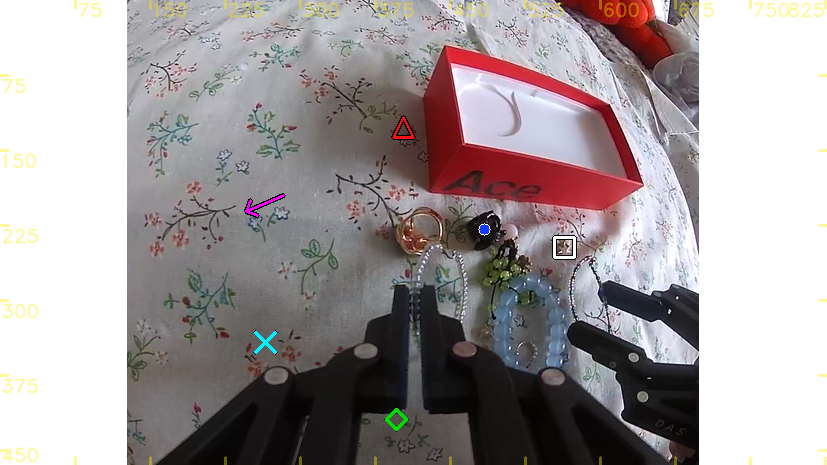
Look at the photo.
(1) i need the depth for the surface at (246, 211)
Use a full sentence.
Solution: Relative to the camera, the surface at (246, 211) sits at a depth of 14.2 cm.
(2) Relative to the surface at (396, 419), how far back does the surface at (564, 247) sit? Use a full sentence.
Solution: The camera's distance to the surface at (564, 247) is greater than its distance to the surface at (396, 419) by 7.0 cm.
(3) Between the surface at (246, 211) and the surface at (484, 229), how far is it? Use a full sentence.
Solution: distance from the surface at (484, 229) to the surface at (246, 211) is roughly 14.3 cm
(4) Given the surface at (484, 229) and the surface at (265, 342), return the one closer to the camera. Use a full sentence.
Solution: In the comparison between the surface at (484, 229) and the surface at (265, 342), the closer to the camera is the surface at (265, 342).
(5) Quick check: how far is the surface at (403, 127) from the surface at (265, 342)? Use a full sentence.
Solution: Between the surface at (403, 127) and the surface at (265, 342), the distance is 16.6 cm.
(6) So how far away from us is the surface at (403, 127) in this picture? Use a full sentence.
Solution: The depth of the surface at (403, 127) is 19.8 cm.
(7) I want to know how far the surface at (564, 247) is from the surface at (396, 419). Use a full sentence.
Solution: The vector from the surface at (564, 247) to the surface at (396, 419) has a length of 16.8 cm.
